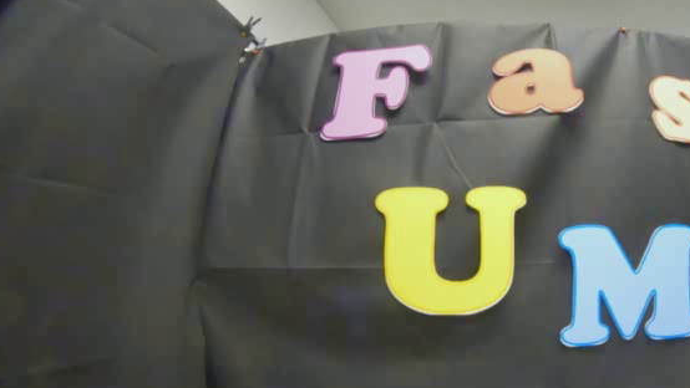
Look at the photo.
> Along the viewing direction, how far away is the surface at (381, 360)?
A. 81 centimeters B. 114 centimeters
A. 81 centimeters
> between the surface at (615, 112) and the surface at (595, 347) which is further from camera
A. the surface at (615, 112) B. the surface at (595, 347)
A. the surface at (615, 112)
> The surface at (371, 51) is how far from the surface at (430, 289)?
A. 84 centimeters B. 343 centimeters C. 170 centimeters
A. 84 centimeters
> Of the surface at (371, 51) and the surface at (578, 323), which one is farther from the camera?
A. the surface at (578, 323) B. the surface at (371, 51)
B. the surface at (371, 51)
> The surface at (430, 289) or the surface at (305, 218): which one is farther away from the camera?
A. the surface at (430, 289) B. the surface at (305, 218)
B. the surface at (305, 218)
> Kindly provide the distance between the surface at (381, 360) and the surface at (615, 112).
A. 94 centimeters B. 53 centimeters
A. 94 centimeters
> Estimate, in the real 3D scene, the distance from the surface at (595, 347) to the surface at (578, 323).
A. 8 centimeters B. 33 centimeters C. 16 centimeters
A. 8 centimeters
